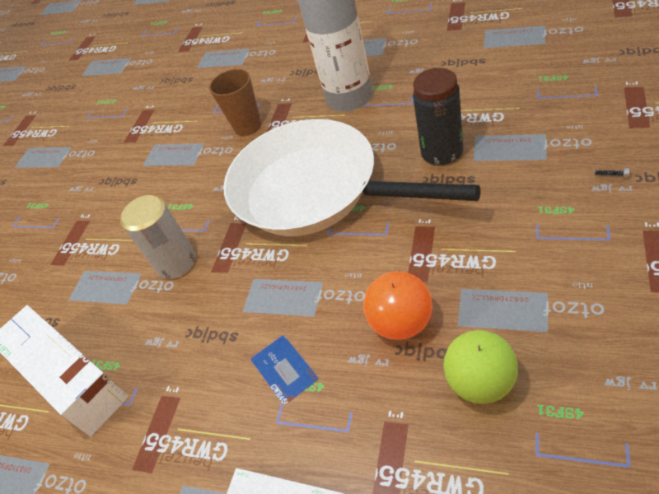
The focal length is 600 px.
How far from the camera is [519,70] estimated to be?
1032 millimetres

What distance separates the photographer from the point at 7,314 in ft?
3.064

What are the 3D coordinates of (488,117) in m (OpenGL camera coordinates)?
(0.258, 0.211, -0.975)

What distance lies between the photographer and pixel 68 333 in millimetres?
881

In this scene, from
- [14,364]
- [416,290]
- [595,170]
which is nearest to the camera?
[416,290]

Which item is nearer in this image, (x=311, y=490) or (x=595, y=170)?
(x=311, y=490)

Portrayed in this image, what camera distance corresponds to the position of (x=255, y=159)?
1.001 m

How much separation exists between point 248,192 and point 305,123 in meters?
0.151

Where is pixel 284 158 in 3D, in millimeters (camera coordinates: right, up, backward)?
(-76, 150, -1016)

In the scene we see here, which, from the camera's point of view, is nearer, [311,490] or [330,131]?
[311,490]

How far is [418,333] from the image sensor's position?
2.383ft

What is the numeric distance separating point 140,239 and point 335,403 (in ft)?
1.156

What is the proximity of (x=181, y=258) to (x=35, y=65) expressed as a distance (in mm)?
871

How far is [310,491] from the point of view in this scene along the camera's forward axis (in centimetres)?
64.0

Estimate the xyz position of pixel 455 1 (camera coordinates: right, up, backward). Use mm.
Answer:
(255, 498, -1213)

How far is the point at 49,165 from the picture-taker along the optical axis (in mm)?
1163

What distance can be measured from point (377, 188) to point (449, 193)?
4.36 inches

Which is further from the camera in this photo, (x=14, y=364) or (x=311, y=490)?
(x=14, y=364)

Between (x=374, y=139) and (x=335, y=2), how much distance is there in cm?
22.3

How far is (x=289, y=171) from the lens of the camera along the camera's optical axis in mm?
993

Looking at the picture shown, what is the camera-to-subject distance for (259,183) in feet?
3.252

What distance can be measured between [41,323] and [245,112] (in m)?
0.478

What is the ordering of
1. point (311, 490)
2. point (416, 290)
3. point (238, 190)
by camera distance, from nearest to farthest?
1. point (311, 490)
2. point (416, 290)
3. point (238, 190)
